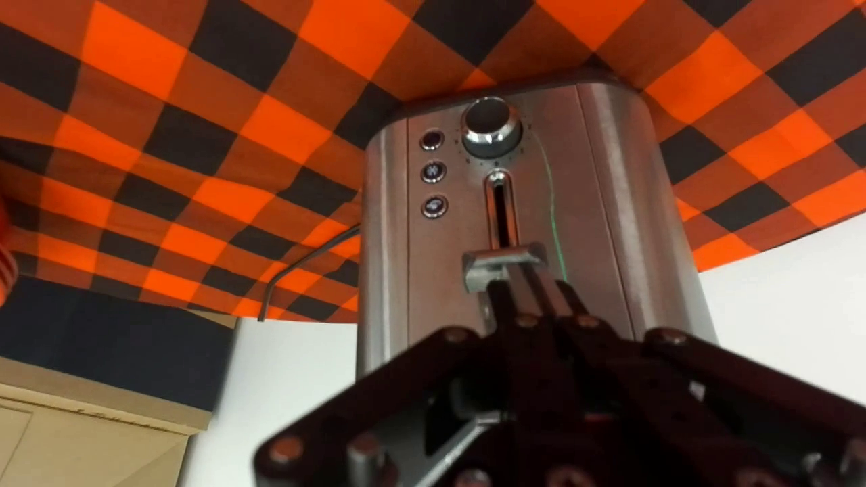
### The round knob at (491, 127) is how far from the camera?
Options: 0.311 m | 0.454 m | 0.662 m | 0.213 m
0.213 m

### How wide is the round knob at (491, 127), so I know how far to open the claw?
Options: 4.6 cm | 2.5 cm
2.5 cm

